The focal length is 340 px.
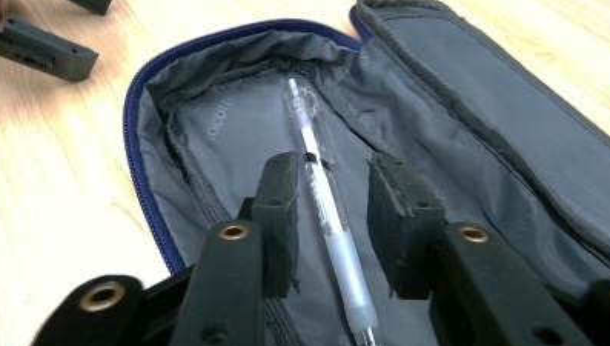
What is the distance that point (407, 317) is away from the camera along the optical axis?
126 millimetres

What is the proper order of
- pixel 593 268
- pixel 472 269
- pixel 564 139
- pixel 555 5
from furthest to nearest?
pixel 555 5 → pixel 564 139 → pixel 593 268 → pixel 472 269

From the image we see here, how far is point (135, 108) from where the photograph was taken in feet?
0.440

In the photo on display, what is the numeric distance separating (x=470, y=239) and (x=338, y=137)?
0.116 m

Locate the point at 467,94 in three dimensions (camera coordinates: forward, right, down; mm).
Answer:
(169, 83, -40)

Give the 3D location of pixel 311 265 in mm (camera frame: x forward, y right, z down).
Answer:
(137, 3, 38)

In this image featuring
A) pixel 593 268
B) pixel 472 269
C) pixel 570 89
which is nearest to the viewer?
pixel 472 269

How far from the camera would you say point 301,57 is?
0.191 m

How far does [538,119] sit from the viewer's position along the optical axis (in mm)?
170

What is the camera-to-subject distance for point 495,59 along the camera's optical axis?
0.200m

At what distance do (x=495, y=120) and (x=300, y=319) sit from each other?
127 mm

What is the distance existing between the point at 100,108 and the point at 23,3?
112 millimetres

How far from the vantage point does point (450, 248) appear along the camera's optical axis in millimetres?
66

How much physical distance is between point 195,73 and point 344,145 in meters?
0.084

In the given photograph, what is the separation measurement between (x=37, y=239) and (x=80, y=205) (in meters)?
0.022

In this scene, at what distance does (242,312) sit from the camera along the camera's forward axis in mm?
51

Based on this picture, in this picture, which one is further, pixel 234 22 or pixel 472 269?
pixel 234 22

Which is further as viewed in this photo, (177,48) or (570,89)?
(570,89)

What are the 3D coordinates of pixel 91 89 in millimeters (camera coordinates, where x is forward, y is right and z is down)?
(193, -124, -48)

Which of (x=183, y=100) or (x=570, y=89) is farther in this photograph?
(x=570, y=89)

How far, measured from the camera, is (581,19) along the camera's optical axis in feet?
0.811

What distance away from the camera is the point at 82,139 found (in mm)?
177

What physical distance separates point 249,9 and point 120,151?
13.0 centimetres
